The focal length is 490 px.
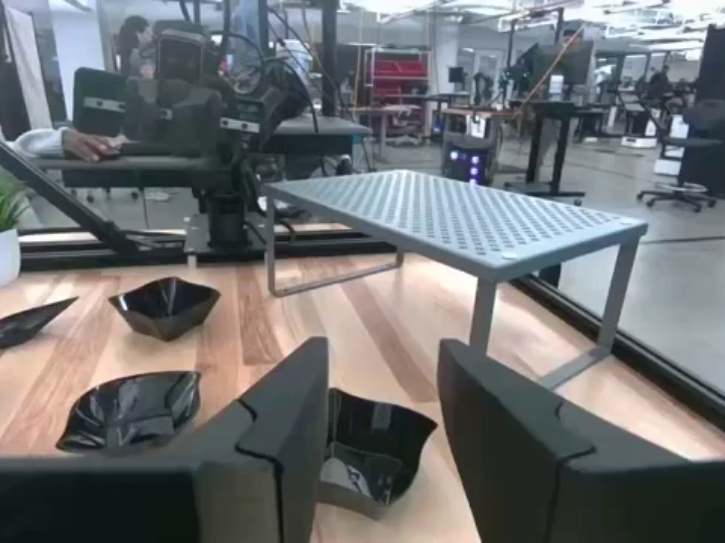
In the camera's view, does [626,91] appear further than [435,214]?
Yes

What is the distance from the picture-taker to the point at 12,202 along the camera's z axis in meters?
0.565

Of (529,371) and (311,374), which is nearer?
(311,374)

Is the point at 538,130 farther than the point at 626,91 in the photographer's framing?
No

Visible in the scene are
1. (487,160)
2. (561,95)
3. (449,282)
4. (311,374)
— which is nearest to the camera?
(311,374)

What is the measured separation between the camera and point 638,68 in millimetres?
5008

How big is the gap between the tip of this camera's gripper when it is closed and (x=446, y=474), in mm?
257

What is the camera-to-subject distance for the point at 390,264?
71.7 cm

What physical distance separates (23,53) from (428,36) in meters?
3.455

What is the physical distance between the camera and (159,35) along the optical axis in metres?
0.487

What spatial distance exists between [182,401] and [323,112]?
139.3cm

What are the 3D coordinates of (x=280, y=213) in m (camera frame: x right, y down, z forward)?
(-0.145, -0.102, 0.858)

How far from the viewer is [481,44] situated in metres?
4.820

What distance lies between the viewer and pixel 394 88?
486.0cm

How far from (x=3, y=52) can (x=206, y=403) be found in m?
4.191

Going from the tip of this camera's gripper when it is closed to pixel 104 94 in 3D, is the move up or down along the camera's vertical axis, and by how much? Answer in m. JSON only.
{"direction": "up", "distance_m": 0.198}

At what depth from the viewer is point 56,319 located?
51.3cm

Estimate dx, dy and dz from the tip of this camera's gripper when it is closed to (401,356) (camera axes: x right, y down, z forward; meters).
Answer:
(0.031, 0.063, 0.368)

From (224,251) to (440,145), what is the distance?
4.782m

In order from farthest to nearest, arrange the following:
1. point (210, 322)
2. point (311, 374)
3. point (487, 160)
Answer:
point (487, 160), point (210, 322), point (311, 374)

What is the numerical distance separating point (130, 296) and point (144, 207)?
0.640m

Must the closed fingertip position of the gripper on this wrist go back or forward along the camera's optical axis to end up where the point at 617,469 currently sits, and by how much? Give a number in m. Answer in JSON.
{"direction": "back", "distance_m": 0.058}

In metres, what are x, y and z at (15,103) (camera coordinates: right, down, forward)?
(-2.541, -1.234, 3.466)

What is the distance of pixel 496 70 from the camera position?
190.92 inches

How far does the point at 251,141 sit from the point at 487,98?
4.765 m

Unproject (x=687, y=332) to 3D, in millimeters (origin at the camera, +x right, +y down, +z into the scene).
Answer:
(1541, 291, 2386)

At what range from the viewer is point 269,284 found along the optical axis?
595mm
